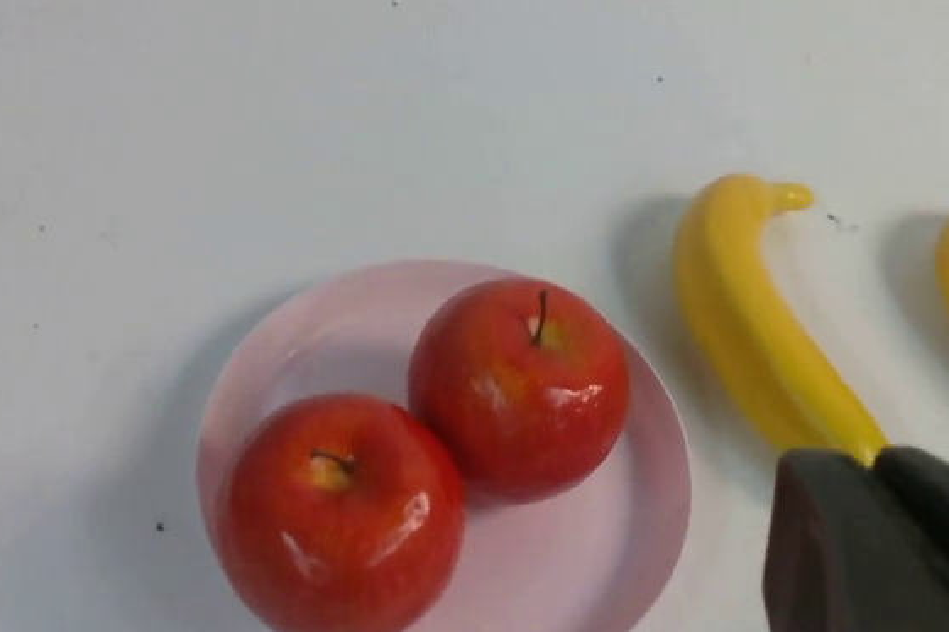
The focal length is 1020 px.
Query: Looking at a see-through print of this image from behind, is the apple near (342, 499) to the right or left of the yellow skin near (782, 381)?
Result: right
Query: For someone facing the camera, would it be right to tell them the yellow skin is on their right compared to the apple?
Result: no
